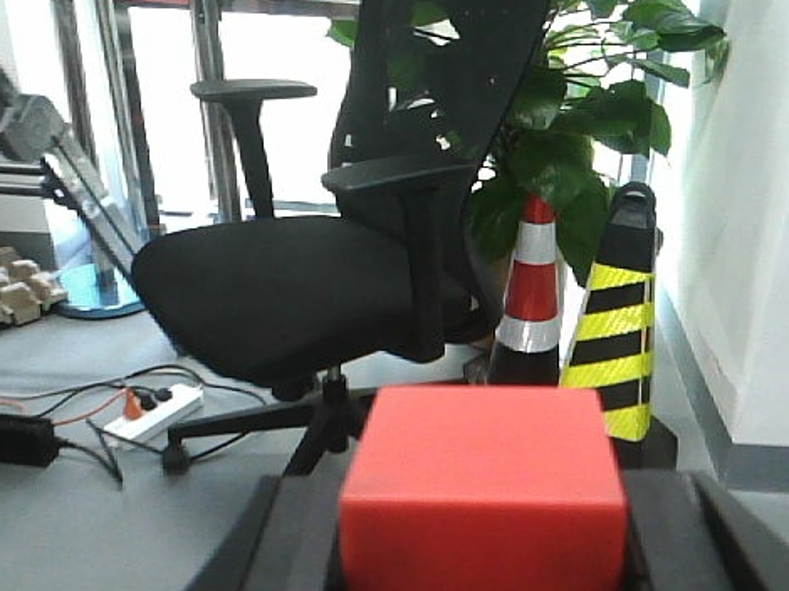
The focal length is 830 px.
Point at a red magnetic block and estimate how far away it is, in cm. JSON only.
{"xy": [482, 502], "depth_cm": 8.6}
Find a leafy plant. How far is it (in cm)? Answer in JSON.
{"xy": [620, 116], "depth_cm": 164.0}
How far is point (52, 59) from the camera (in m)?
2.273
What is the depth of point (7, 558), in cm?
140.8
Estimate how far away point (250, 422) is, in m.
1.592
